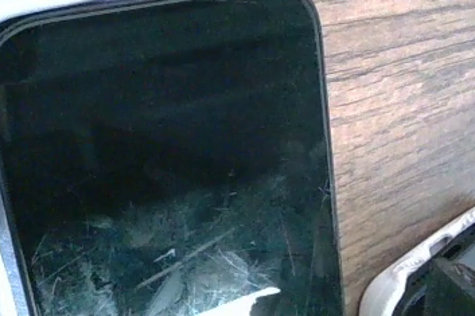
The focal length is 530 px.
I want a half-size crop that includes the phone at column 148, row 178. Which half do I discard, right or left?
right
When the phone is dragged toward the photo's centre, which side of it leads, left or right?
right
